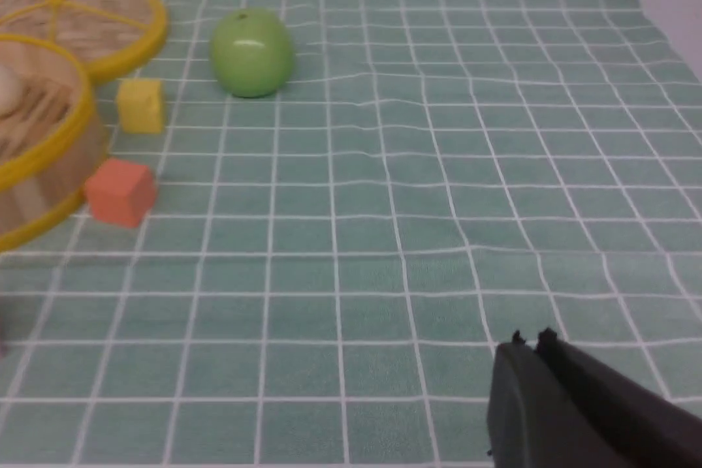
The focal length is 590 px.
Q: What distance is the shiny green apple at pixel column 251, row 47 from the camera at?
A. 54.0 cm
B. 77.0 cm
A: A
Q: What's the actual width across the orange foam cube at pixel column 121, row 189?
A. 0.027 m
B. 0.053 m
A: B
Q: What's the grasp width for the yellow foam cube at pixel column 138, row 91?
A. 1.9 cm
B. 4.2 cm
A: B
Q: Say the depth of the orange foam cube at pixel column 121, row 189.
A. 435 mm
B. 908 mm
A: A
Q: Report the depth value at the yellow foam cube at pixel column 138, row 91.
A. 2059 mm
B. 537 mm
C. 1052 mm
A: B
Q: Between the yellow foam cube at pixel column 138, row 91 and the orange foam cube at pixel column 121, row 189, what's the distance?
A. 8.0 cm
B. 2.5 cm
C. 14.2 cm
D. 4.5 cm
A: C
